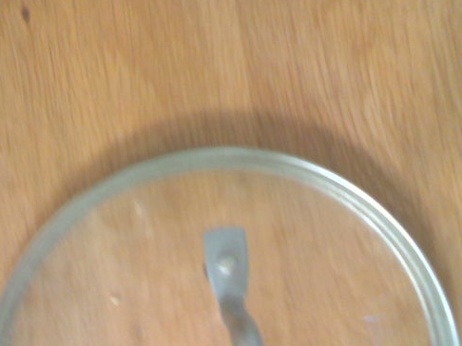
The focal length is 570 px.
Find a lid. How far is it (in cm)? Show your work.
Position in the image: (145, 287)
Edges: (14, 269), (431, 269)
Apparent size = 431 − 14 = 417 px
Physical size ≈ 15.0 cm
Depth = focal length × physical size ÷ apparent size = 570 × 15.0 ÷ 417 = 20.5 cm
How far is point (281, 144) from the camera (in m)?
0.216
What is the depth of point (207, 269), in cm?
20.9
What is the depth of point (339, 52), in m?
0.220
